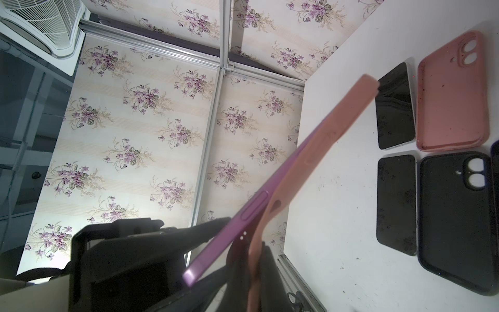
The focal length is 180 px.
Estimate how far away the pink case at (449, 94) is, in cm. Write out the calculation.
Real span ≈ 15.9 cm
Edge pixels: (447, 43), (453, 149)
Apparent span = sqrt((453 - 447)^2 + (149 - 43)^2) = 106 px
Depth = focal length * real span / apparent span = 180 * 15.9 / 106 = 27.0 cm
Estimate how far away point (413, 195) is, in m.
0.275
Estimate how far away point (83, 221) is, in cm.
65.7
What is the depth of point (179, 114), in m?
0.759
